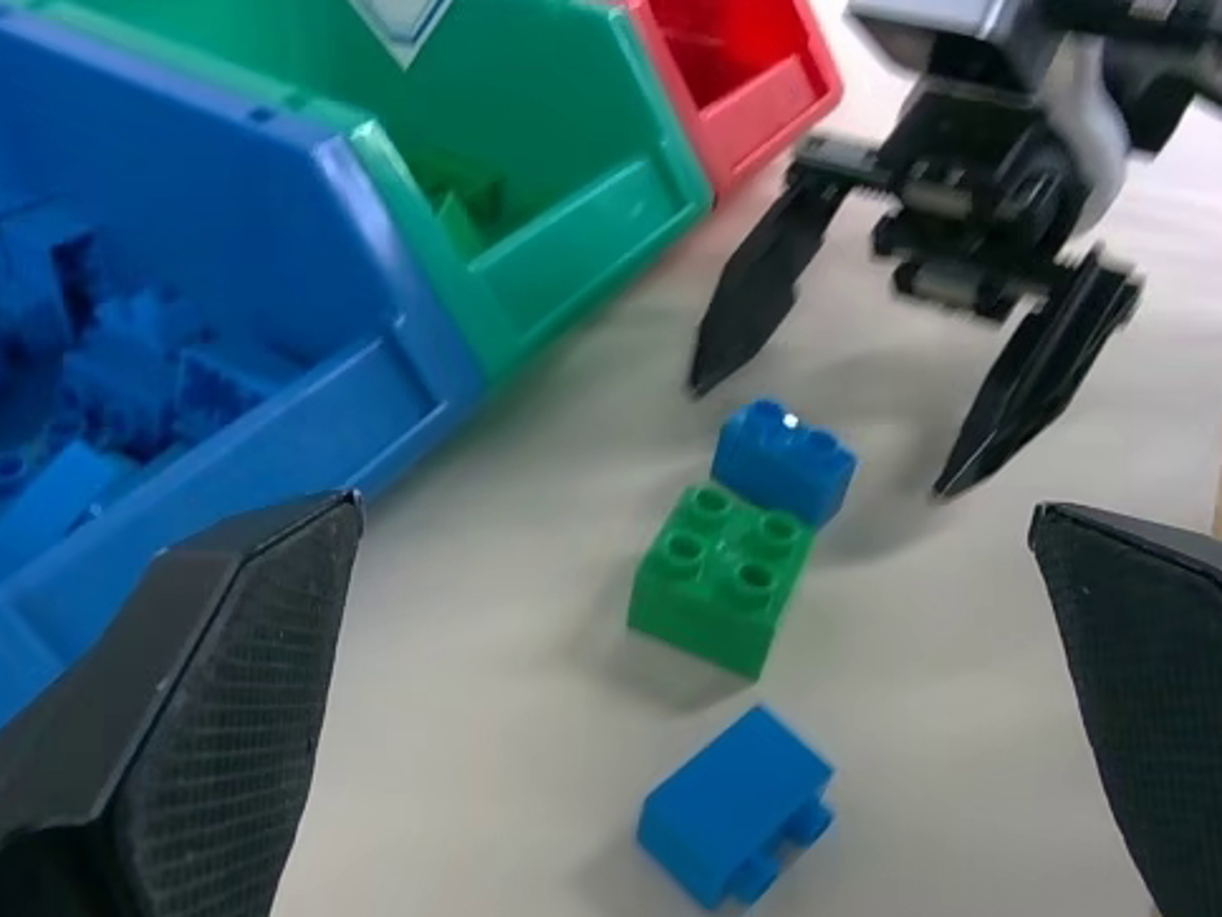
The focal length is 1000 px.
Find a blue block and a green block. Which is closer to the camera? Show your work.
Blue block: pixel (715, 824), depth ≈ 17.5 cm
Green block: pixel (715, 579), depth ≈ 21.6 cm
Comparison: 17.5 < 21.6
Closer: blue block
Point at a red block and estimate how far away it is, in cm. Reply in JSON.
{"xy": [738, 49], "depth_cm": 39.8}
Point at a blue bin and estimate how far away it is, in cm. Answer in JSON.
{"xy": [132, 311], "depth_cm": 24.5}
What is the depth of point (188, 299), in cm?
25.3
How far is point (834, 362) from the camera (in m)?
0.30
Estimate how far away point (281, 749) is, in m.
0.08
